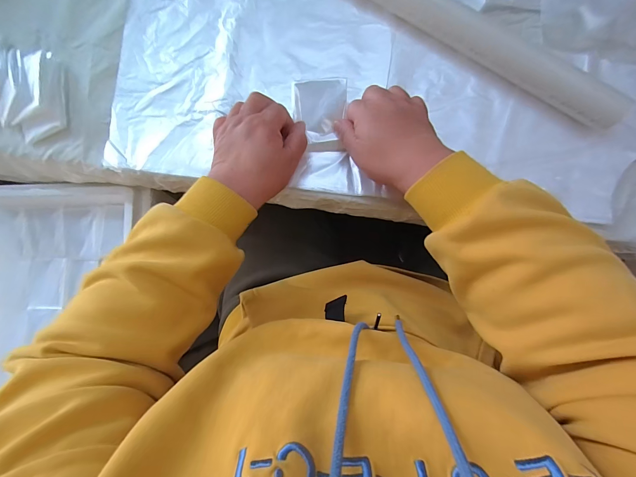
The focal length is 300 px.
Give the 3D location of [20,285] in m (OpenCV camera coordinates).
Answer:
(-0.511, 0.081, 0.516)

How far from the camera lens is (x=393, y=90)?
0.338 metres

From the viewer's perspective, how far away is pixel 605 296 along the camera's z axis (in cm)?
20.1

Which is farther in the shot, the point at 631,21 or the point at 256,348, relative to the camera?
the point at 631,21

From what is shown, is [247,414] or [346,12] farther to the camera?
[346,12]

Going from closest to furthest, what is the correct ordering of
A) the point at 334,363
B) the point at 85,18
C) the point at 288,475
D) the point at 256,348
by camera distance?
1. the point at 288,475
2. the point at 334,363
3. the point at 256,348
4. the point at 85,18

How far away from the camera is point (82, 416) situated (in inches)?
7.52

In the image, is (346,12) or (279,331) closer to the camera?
(279,331)

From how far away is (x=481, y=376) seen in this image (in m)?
0.222

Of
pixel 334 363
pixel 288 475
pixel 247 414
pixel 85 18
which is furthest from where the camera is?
pixel 85 18

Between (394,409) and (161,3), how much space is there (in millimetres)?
521

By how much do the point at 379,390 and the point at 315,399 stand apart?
0.042m

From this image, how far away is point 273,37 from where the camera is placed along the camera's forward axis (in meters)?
0.386

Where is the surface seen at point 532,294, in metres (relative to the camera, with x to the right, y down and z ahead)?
(0.155, 0.041, 0.222)

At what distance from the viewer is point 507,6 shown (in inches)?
14.52

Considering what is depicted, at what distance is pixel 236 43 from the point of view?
0.384m

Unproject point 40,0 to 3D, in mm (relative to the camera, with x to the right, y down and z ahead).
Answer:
(-375, -320, 414)

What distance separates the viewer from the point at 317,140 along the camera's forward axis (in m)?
0.368

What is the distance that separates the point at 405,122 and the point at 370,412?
24.7 cm

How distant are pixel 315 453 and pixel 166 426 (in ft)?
0.293

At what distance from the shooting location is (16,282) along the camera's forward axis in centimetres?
51.6

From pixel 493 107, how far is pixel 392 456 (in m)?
0.372

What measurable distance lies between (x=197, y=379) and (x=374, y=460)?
13.1 cm
